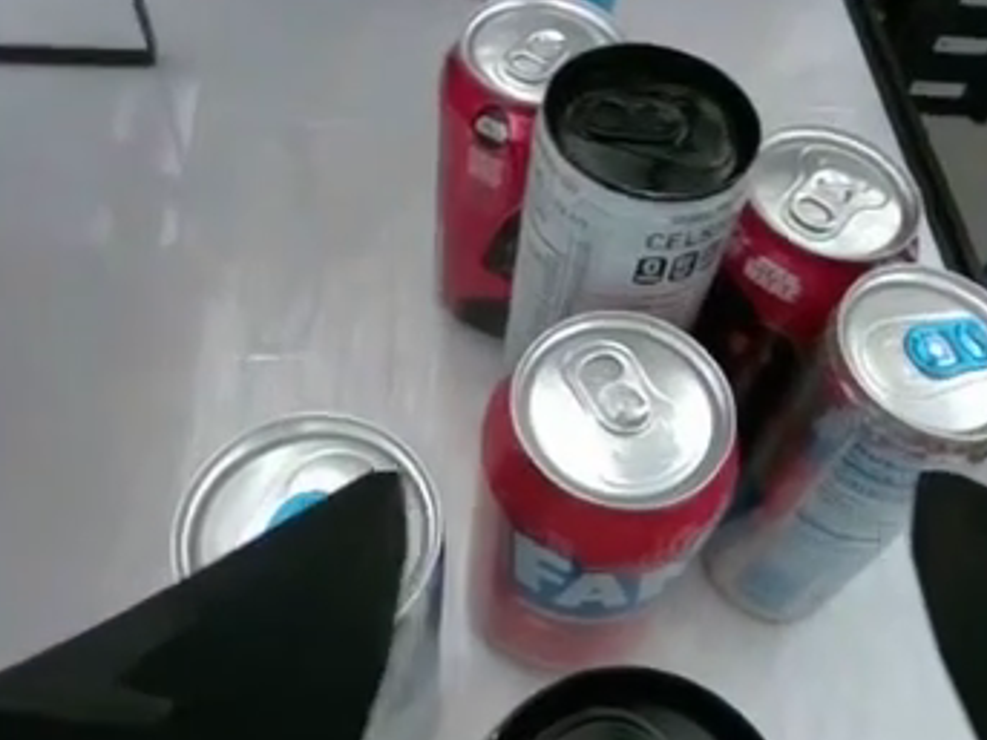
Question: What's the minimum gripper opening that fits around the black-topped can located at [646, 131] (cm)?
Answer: 5.3 cm.

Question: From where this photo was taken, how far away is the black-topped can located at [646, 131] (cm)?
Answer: 23.0 cm.

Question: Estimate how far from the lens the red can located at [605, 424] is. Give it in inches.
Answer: 8.6 in.

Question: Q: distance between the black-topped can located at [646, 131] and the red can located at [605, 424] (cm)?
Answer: 7.3 cm.

